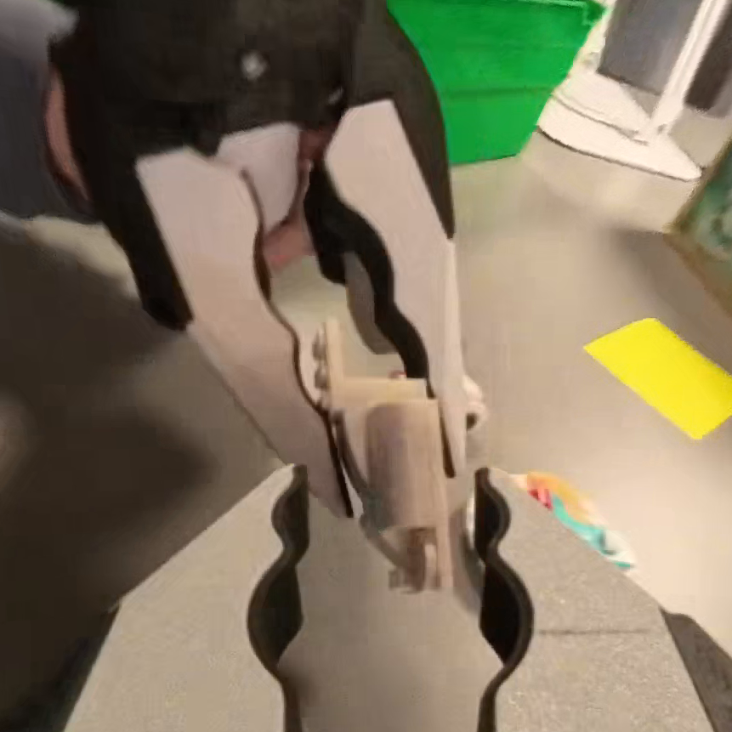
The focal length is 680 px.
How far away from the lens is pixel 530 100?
1.731 feet

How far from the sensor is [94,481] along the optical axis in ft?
0.719

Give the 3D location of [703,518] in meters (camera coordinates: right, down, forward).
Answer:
(0.151, 0.069, 0.292)

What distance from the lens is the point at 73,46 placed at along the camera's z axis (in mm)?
195

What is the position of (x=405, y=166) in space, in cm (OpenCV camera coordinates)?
(1.1, -5.0, 20.6)

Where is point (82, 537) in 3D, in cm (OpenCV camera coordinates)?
(-8.5, 5.3, 20.2)

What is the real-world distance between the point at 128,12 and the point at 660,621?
0.611ft

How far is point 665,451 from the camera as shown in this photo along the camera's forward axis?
326mm

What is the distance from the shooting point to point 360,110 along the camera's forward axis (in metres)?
0.207

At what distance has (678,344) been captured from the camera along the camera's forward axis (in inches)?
16.32

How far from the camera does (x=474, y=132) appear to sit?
0.502 meters

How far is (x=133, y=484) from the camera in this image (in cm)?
22.2

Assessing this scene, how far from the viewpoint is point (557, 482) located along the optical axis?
10.44 inches
